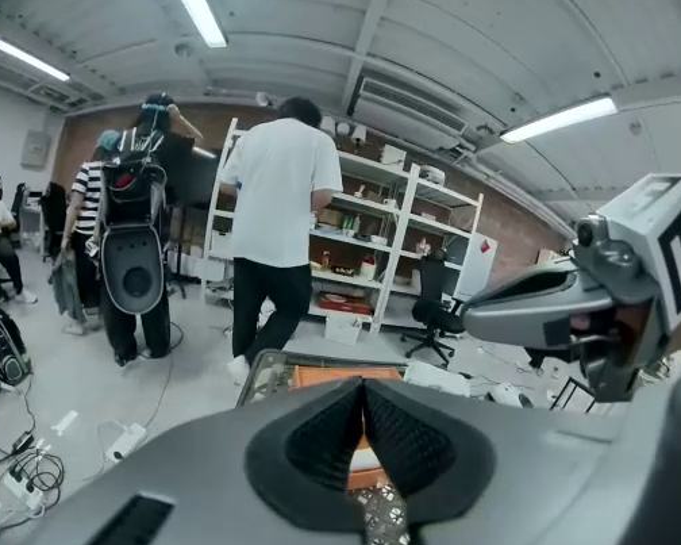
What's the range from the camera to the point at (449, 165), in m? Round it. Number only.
2.6
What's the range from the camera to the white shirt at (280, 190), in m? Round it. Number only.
0.8
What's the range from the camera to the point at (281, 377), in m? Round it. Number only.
0.5
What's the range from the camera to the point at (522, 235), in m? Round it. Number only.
3.0
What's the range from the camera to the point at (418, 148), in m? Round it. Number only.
2.4
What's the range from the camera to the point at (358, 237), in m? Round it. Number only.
2.1
